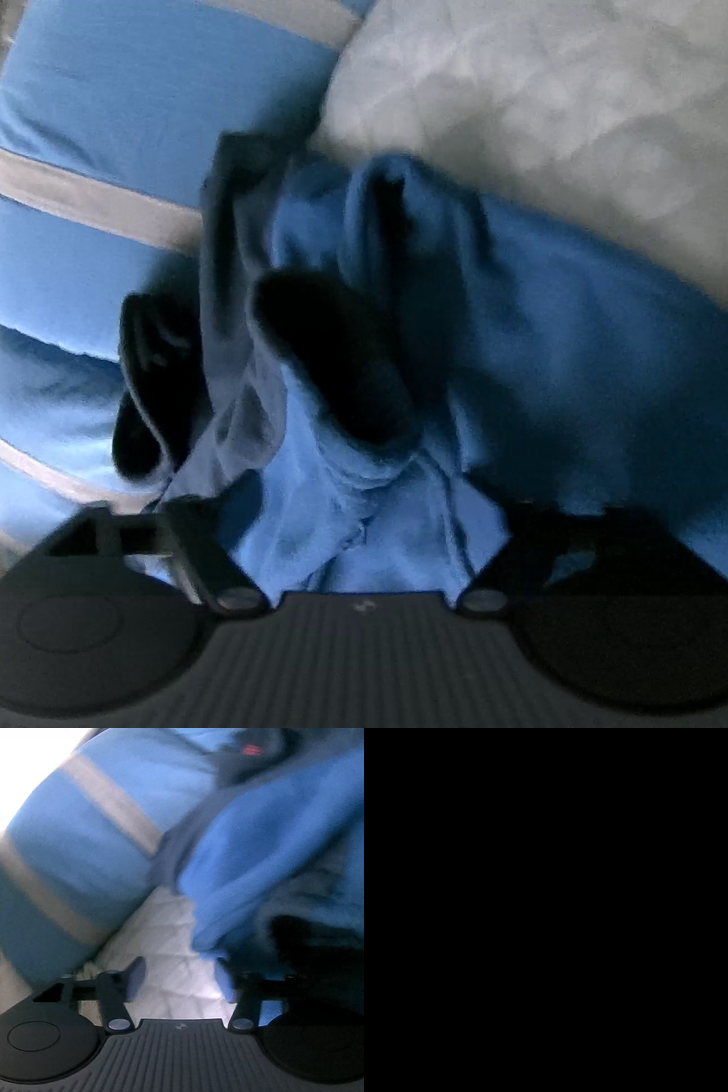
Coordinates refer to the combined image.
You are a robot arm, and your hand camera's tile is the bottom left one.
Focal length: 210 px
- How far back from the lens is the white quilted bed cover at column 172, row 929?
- ~28.2cm.
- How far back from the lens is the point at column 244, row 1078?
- ~3.8cm.
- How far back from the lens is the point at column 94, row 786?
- ~29.1cm.
